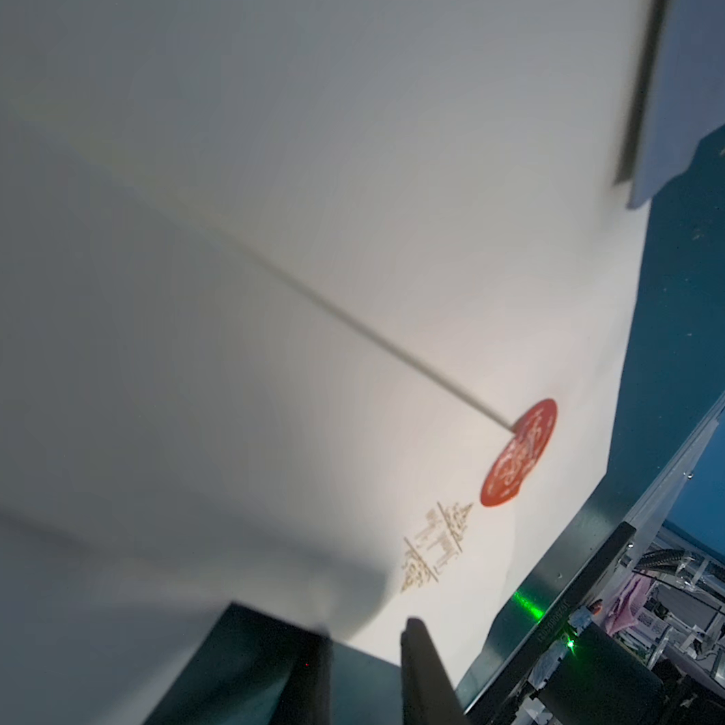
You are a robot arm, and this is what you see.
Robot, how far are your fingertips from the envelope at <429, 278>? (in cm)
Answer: 7.0 cm.
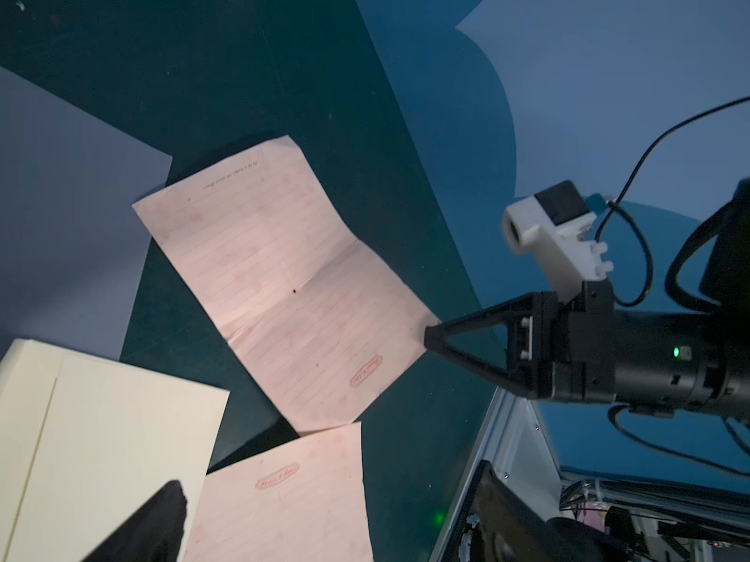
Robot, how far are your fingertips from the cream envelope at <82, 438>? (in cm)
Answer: 15.3 cm.
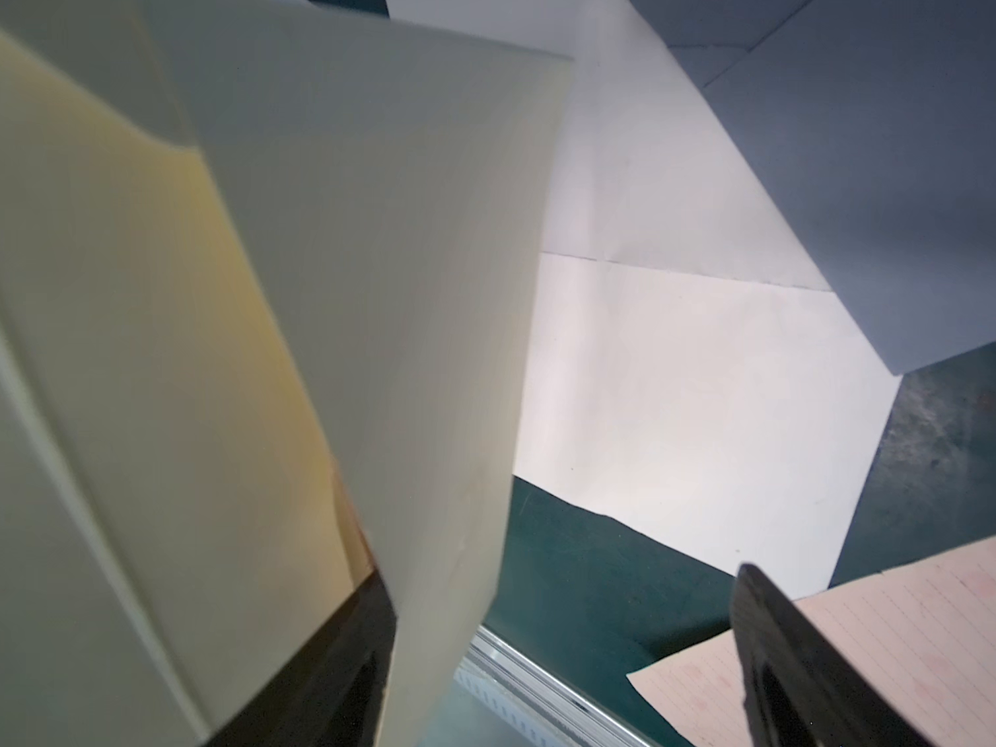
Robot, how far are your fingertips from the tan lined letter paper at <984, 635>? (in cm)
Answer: 15.6 cm.
